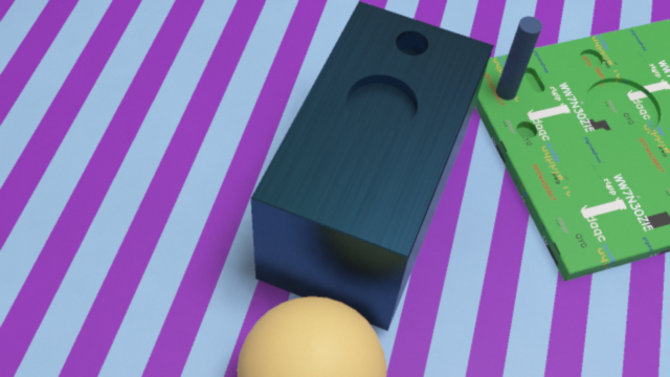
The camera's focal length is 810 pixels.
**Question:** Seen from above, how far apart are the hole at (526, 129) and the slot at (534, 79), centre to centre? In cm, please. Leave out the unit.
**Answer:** 3

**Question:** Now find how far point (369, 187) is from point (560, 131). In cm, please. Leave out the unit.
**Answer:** 14

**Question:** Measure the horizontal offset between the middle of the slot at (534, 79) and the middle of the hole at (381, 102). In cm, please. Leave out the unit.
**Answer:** 11

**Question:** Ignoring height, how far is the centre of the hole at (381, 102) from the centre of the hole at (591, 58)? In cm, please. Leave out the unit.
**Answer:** 15

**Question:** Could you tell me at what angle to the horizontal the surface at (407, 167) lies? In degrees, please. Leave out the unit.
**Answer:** 0

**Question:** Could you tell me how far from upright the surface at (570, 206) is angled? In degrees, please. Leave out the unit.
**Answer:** 90

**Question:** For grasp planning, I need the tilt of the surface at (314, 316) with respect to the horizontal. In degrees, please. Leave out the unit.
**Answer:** 24

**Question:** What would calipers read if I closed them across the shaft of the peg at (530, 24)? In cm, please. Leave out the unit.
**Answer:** 1

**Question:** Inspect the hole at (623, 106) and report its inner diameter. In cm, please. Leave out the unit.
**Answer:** 4

